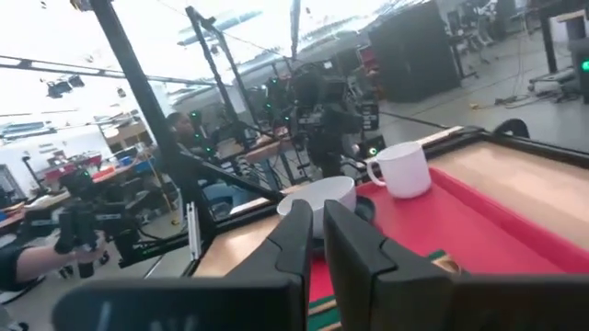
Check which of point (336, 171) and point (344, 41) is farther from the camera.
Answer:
Point (344, 41).
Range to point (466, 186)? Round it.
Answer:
Around 49 cm.
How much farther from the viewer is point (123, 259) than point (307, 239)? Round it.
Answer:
Around 77 cm.
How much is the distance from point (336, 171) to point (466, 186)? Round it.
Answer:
Around 32 cm.
